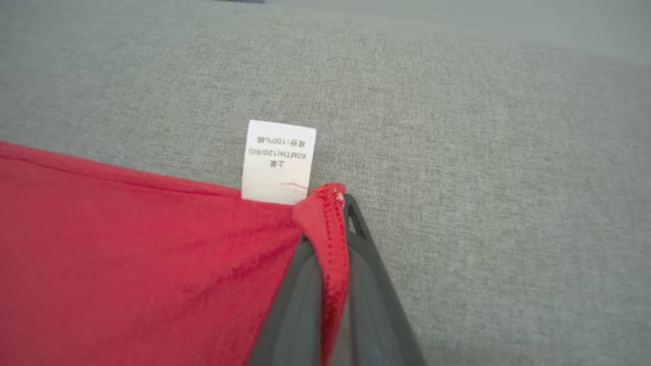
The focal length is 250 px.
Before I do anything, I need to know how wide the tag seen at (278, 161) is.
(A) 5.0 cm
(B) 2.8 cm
B
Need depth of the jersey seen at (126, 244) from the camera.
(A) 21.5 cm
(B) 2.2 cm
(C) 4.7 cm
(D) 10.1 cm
D
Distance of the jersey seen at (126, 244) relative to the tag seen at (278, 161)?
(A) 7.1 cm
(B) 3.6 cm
A
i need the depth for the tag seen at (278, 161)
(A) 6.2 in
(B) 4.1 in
B
